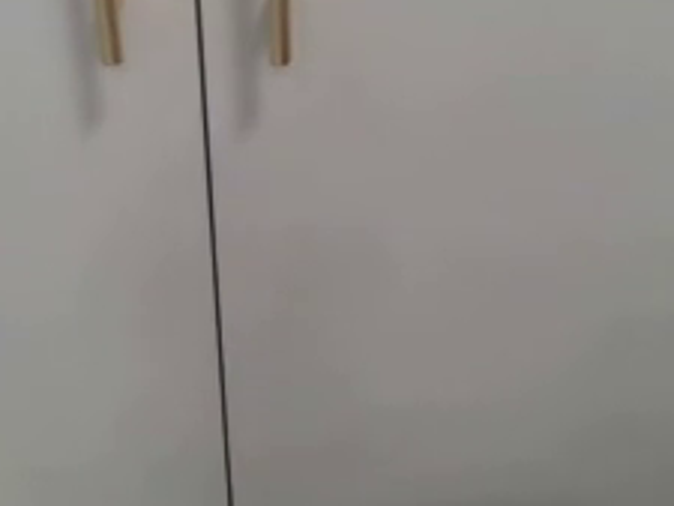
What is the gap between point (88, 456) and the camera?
0.647 m

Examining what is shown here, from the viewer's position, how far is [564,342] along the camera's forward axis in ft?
2.010

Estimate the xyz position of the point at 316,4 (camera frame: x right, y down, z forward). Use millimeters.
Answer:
(-12, -121, 481)

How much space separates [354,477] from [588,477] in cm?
16.3

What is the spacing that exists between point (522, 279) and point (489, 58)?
0.143 m

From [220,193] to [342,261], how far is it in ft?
0.275

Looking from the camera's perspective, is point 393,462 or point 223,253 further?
point 393,462

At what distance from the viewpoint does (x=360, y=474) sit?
0.674m

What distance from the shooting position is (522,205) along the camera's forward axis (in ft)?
1.816

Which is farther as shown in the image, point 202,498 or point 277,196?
point 202,498

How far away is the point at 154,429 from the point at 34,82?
0.825 ft

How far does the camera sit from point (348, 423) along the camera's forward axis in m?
0.644

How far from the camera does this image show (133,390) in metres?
0.616

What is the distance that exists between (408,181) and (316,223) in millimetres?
57

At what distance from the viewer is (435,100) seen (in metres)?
0.515

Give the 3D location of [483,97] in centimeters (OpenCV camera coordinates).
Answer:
(7.4, -8.0, 51.5)

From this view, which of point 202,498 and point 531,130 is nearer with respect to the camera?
point 531,130

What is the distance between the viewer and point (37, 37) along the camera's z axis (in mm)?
481

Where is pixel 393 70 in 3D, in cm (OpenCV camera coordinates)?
(2.7, -9.2, 50.3)

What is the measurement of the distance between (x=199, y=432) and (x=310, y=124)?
0.777 feet

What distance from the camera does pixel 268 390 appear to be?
62.3 centimetres
